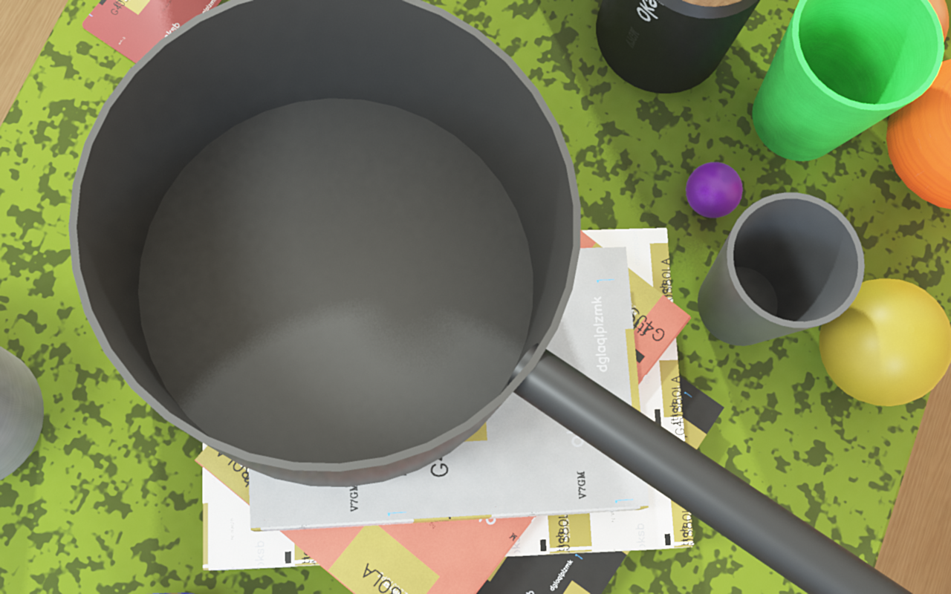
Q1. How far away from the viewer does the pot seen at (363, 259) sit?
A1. 61 cm

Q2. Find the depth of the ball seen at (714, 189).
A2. 68 cm

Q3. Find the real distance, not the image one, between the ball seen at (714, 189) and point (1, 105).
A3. 96 cm

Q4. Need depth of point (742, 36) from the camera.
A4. 73 cm

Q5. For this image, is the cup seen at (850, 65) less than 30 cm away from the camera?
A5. no

